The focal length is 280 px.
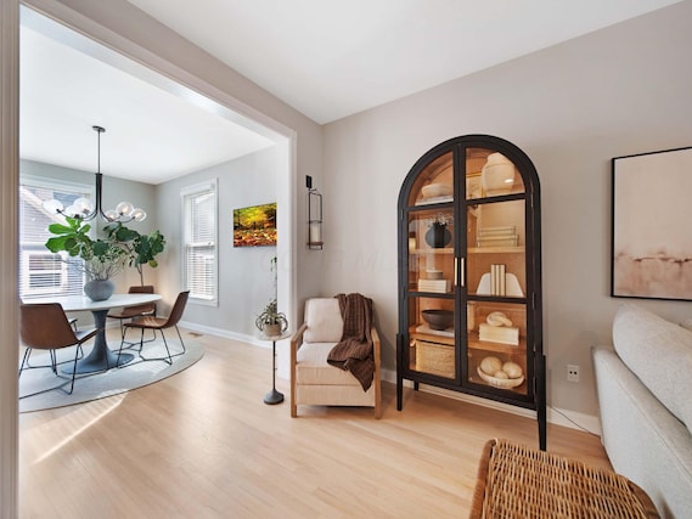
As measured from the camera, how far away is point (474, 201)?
1954 millimetres

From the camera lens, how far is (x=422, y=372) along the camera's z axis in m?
2.15

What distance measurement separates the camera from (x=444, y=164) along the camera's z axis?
207 centimetres

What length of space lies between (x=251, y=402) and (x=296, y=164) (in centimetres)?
218

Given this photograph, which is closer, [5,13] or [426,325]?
[5,13]

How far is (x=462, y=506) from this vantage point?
53.6 inches

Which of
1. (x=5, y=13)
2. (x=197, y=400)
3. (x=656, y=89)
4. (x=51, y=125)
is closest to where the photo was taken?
(x=5, y=13)

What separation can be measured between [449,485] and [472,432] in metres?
0.57

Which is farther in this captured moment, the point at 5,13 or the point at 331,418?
the point at 331,418

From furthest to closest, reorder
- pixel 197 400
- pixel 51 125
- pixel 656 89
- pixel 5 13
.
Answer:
pixel 51 125, pixel 197 400, pixel 656 89, pixel 5 13

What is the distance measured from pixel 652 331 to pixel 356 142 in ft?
8.22

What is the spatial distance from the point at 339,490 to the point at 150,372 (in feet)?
8.03

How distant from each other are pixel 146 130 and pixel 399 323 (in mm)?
3421

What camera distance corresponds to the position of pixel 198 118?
9.32 feet

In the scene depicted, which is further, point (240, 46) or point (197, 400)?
point (197, 400)

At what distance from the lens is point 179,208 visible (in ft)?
15.8

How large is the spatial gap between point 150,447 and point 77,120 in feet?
10.7

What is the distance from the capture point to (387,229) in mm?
2664

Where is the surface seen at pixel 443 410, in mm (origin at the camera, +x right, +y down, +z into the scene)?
(752, 1177, 2218)

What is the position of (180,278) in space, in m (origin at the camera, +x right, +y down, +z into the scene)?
(-2.91, 0.34, 4.79)

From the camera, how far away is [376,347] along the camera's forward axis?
2.09 metres

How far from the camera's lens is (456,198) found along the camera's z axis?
1985 mm

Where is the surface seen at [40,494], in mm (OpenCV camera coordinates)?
(-1555, 1192, 1361)
